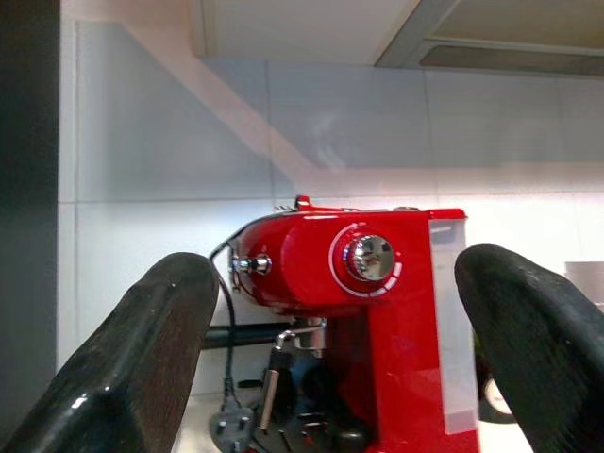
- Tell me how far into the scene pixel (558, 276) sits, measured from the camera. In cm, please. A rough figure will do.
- Pixel (558, 276) sits about 7 cm away.
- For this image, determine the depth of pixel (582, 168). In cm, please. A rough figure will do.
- It's roughly 75 cm from the lens.
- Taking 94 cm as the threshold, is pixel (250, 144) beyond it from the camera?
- no
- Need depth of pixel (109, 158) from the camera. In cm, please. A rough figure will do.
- That's 56 cm.
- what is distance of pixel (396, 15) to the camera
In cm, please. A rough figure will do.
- Depth: 54 cm.
